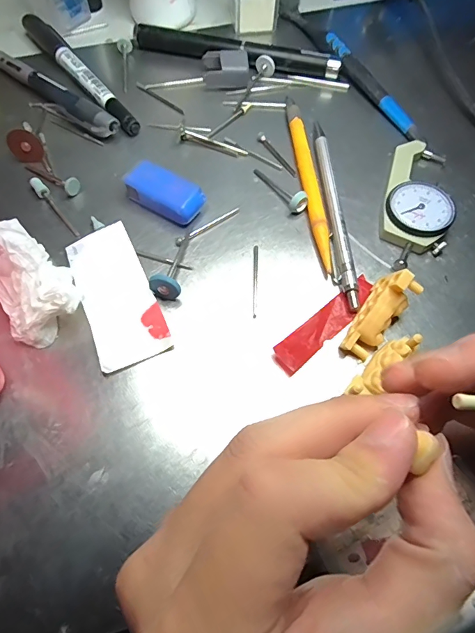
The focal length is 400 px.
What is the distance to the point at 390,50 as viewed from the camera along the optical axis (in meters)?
0.344

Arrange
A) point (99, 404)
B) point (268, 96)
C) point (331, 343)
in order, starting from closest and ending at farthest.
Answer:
point (99, 404), point (331, 343), point (268, 96)

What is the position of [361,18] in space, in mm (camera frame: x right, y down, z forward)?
(106, -256, 364)

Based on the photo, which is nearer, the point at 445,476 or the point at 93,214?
the point at 445,476

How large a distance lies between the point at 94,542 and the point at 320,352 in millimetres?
135

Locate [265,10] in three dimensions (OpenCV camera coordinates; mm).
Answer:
(20, -229, 315)

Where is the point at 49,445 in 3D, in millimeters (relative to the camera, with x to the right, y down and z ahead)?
(-86, 59, 180)

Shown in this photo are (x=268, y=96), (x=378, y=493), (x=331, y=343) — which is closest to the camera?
(x=378, y=493)

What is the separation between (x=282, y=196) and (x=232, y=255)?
5.3cm

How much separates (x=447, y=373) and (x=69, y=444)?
156 mm

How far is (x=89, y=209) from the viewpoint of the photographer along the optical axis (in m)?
0.241

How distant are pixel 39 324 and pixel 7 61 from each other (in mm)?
213

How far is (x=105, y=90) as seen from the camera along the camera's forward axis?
27.1 cm

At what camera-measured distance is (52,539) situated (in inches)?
6.44

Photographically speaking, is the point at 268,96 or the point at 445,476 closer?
the point at 445,476

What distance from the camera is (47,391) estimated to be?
18.9 cm

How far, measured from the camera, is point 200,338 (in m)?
0.206

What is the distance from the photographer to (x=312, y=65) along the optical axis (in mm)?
292

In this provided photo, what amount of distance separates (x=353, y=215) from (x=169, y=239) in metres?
0.109

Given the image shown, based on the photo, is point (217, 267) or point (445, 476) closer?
point (445, 476)

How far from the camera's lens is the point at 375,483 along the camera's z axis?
92 millimetres

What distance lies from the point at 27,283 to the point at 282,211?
0.471 feet

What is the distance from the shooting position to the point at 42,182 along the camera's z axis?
0.804 feet
